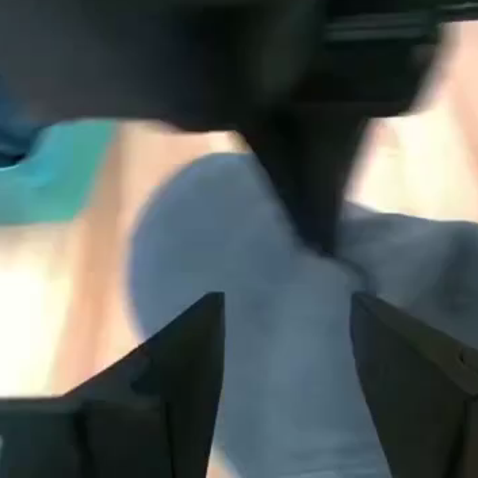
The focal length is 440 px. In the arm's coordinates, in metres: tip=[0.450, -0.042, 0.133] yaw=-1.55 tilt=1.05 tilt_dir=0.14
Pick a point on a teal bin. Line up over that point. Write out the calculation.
Teal bin: pixel (37, 191)
Spot straight below the gripper: (329, 453)
Offset right in the picture ~ -0.183 m
Offset up in the picture ~ 0.169 m
Picture right, in the arm's axes = (cos(yaw), sin(yaw)) = (cos(-1.55), sin(-1.55)) = (0.021, -1.000)
Picture up, in the arm's axes = (-sin(yaw), cos(yaw)) = (1.000, 0.021)
Move = offset right * picture right + offset up * picture up = -0.183 * (0.021, -1.000) + 0.169 * (1.000, 0.021) = (0.165, 0.187) m
New position = tip + move = (0.450, -0.042) + (0.165, 0.187) = (0.615, 0.145) m
Distance to move = sqrt(0.165**2 + 0.187**2) = 0.249 m
Lined up before moving (within 0.02 m)? 0.249 >= 0.02, so no
